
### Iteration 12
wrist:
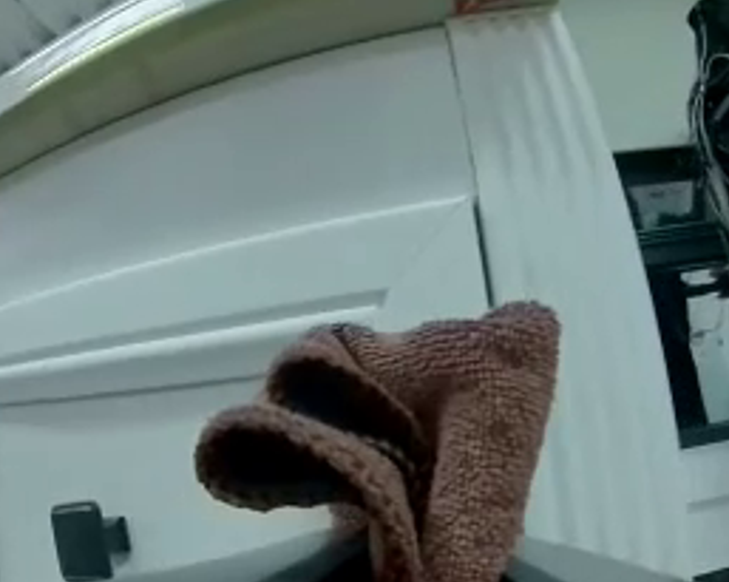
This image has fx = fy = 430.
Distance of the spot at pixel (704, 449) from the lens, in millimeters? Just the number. 931
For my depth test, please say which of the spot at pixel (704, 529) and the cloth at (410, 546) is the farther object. spot at pixel (704, 529)
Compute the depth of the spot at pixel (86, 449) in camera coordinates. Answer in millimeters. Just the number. 162

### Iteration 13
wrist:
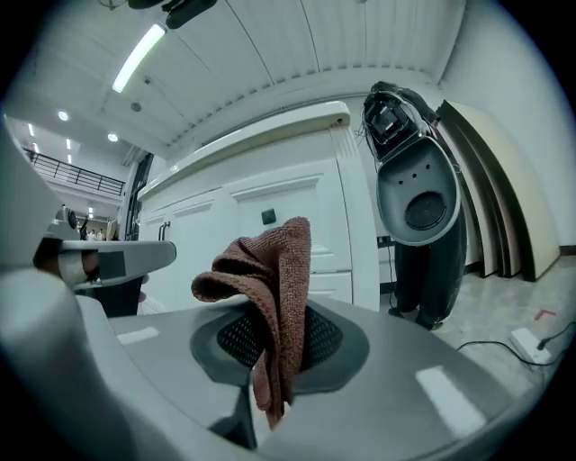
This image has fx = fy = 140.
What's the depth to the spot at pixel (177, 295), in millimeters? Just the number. 365
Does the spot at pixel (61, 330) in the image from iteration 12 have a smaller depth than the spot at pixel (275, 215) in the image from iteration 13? yes
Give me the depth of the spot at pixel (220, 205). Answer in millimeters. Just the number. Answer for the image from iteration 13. 336
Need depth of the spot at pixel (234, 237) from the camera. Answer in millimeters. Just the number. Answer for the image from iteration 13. 310
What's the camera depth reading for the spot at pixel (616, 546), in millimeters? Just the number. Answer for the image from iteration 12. 99
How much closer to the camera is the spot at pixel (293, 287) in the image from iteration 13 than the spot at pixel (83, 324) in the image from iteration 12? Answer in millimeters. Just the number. 96
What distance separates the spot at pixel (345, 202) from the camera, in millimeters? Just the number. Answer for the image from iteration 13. 249
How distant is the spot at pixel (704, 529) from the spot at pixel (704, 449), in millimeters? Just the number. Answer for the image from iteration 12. 261
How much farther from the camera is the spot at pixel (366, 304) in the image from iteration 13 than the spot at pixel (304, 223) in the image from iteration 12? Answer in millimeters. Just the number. 54
